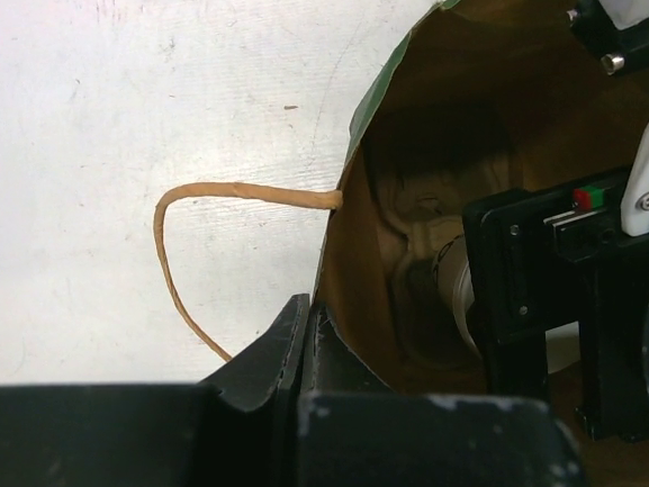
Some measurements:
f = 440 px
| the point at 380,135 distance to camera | 36.3 cm |
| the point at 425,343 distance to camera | 35.0 cm |
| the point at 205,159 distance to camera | 41.3 cm |
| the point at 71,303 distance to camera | 42.4 cm |
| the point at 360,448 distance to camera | 3.1 cm |
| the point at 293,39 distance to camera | 40.5 cm |
